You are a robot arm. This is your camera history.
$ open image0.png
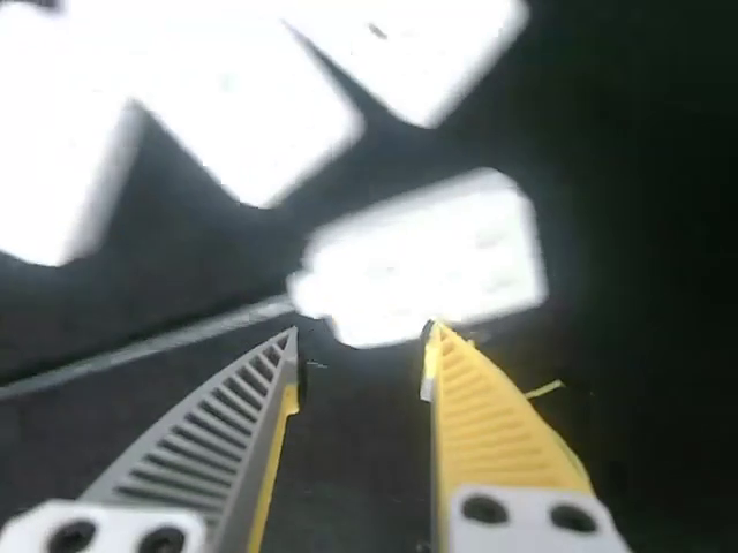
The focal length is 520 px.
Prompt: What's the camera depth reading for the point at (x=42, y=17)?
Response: ~10.2 cm

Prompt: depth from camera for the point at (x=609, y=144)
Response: ~12.7 cm

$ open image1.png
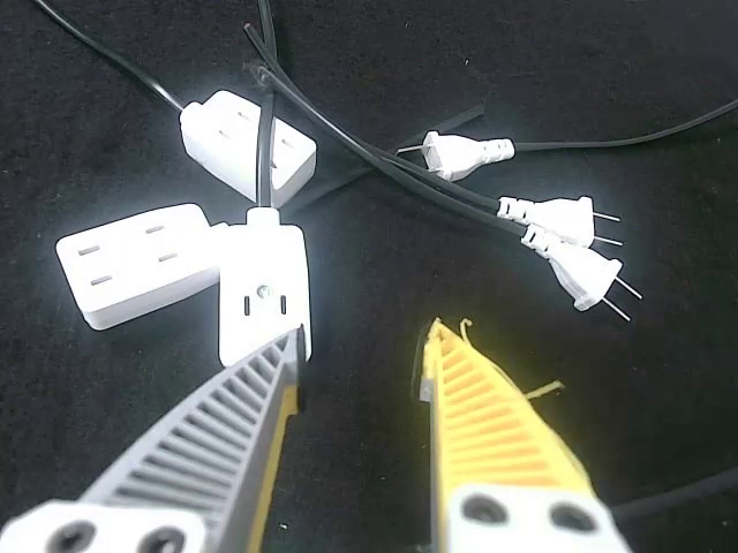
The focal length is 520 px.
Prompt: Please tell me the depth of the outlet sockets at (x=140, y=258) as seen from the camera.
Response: ~17.6 cm

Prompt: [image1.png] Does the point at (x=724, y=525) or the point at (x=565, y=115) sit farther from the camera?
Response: the point at (x=565, y=115)

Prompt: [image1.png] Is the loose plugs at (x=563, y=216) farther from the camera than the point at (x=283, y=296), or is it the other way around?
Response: the loose plugs at (x=563, y=216)

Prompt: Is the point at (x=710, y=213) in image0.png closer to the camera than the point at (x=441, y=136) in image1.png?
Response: yes

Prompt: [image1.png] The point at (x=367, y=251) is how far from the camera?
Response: ~21.0 cm

